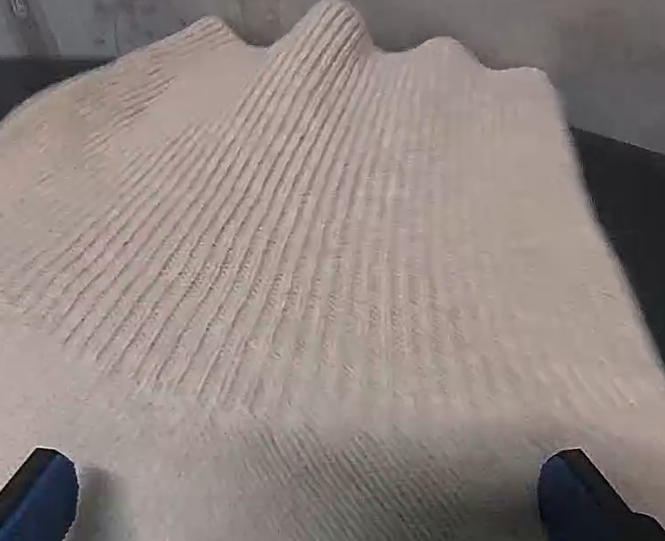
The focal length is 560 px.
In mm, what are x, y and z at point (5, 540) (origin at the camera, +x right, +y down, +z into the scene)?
(-53, 44, 70)

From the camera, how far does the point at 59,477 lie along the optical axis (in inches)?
3.70

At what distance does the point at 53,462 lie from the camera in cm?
9.3

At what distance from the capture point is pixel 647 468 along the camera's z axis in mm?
106

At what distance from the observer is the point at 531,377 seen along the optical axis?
12.6 centimetres

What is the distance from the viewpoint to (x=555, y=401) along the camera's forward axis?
0.12 metres

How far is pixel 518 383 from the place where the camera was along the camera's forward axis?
0.410ft

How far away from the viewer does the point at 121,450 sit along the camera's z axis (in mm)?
114

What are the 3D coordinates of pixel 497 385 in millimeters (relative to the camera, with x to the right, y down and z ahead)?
(39, 27, 125)

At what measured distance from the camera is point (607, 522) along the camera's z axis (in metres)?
0.08

